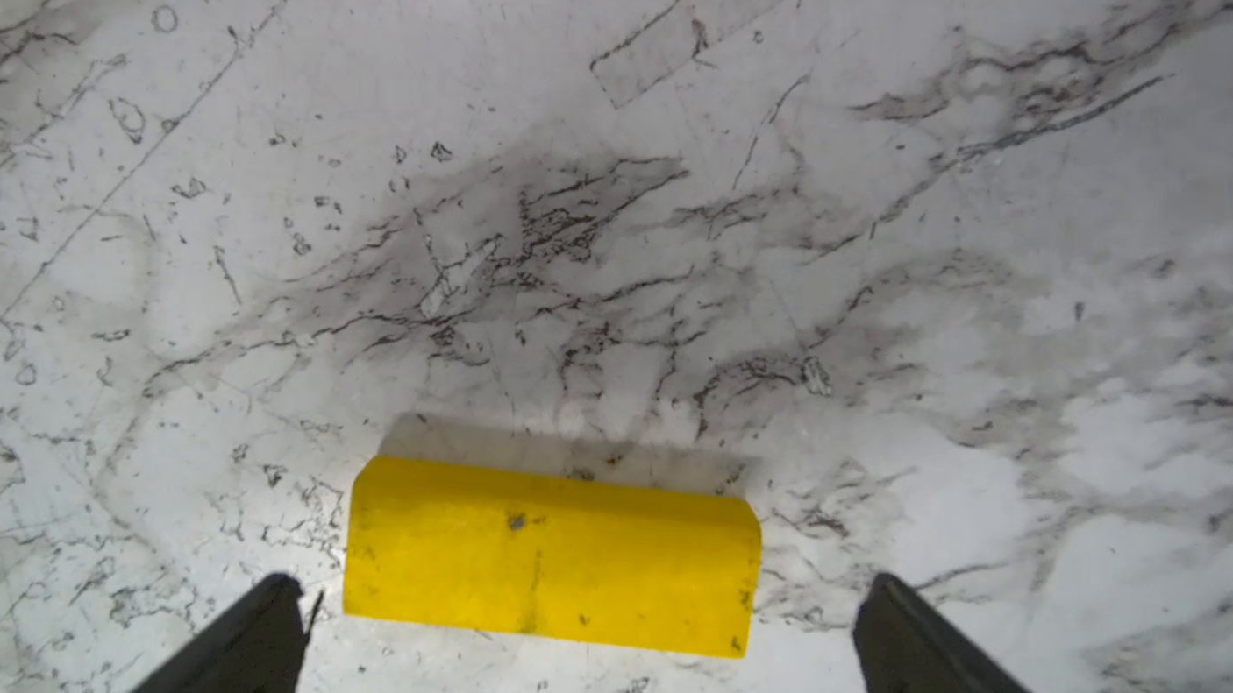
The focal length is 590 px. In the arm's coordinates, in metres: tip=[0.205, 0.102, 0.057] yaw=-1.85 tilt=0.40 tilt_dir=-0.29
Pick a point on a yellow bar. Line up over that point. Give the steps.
Yellow bar: pixel (493, 550)
Spot straight below the gripper: (591, 519)
Offset right in the image ≈ -0.021 m
Offset up in the image ≈ -0.007 m
Image right, in the arm's axes = (cos(yaw), sin(yaw)) = (cos(-1.85), sin(-1.85)) = (-0.276, -0.961)
Image up, in the arm's axes = (-sin(yaw), cos(yaw)) = (0.961, -0.276)
Move = offset right × image right + offset up × image up = -0.021 × (-0.276, -0.961) + (-0.007) × (0.961, -0.276) = (-0.001, 0.022) m
Goal = tip + move = (0.205, 0.102) + (-0.001, 0.022) = (0.204, 0.124) m
Length of the move = √((-0.001)² + 0.022²) = 0.022 m
Lined up to begin with (within 0.02 m)? 0.022 ≥ 0.02, so no
